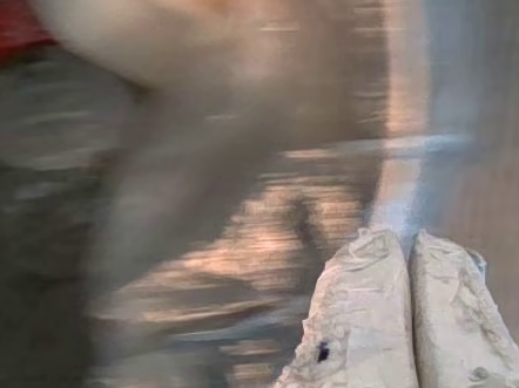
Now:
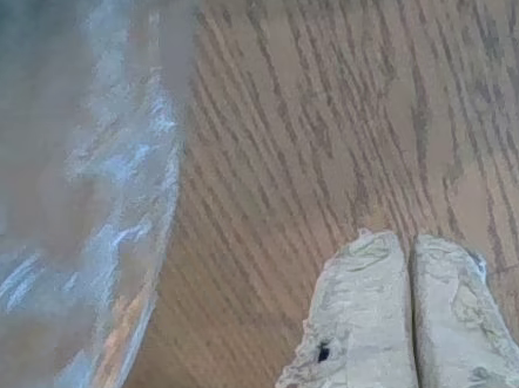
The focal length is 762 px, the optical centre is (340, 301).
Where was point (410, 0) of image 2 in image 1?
out of view
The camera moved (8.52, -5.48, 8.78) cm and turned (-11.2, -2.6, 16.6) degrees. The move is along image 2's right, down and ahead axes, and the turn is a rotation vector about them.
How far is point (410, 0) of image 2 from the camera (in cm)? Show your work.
In image 1: out of view, so can't triangulate
Depth ~ 36.7 cm
